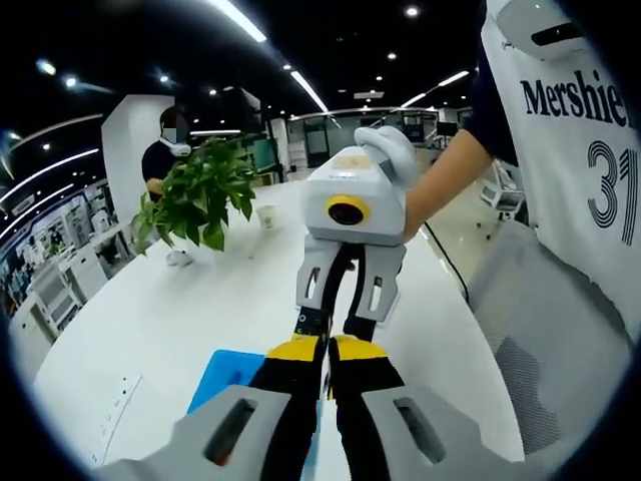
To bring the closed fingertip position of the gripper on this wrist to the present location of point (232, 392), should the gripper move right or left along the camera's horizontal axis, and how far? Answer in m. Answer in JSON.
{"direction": "left", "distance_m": 0.033}

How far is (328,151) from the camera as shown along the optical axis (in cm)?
545.0

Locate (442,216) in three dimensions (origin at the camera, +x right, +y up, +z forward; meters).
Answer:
(1.609, 0.341, 2.532)

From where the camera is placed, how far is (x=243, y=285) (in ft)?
1.491

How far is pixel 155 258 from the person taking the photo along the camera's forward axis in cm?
67.4

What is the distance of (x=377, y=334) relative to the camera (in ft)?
0.961

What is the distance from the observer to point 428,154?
14.174 feet

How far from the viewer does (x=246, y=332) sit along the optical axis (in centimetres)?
32.6

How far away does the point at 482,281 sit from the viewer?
29.1cm

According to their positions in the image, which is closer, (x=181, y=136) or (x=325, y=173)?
(x=325, y=173)

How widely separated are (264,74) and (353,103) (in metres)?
2.890

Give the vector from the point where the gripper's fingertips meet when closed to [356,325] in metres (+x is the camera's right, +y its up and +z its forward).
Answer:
(0.020, -0.002, 0.028)

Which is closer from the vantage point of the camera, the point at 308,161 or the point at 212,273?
the point at 212,273

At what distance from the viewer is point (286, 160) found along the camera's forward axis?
18.491 ft

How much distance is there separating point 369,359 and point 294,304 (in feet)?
1.036

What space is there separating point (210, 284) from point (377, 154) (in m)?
0.495

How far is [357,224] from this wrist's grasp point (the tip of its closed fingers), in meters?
0.078

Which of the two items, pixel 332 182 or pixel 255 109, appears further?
pixel 255 109

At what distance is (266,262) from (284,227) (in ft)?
0.724

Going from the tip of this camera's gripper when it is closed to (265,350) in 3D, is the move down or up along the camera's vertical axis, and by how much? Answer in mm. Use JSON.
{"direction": "down", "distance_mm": 109}

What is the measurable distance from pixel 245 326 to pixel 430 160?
5.227 metres

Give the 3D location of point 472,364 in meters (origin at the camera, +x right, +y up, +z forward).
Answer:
(0.204, -0.167, 0.199)

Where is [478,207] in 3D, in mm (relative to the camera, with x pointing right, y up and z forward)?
(2433, 537, 2642)

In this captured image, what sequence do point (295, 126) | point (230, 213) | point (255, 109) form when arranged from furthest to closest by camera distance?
1. point (295, 126)
2. point (255, 109)
3. point (230, 213)

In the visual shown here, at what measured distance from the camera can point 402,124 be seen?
4.872 m

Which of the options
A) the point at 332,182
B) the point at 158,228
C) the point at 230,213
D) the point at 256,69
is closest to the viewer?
the point at 332,182

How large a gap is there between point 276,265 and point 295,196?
27.86 inches
